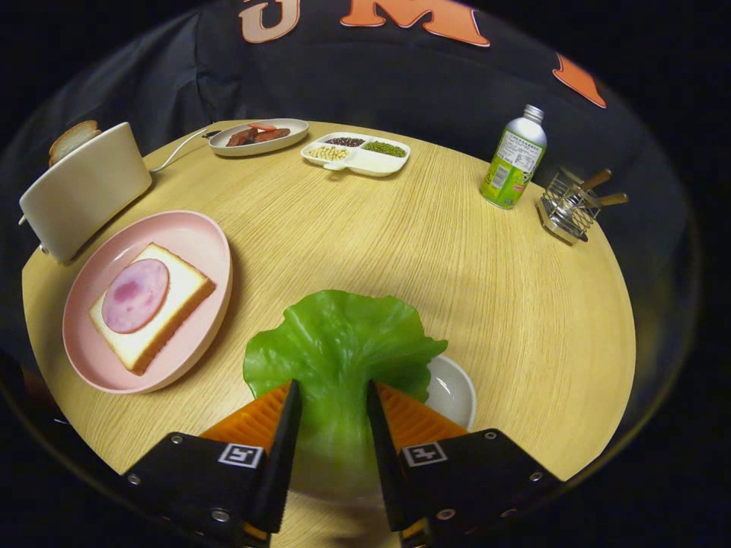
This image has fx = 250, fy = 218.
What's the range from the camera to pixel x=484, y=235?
0.262 m

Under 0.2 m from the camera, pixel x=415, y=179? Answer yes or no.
No

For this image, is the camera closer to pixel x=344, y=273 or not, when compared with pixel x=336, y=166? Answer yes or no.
Yes

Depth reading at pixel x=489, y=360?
0.170 m

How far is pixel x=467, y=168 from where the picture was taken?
0.379 m

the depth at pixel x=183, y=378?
0.138 m

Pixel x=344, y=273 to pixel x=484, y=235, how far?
0.170 m

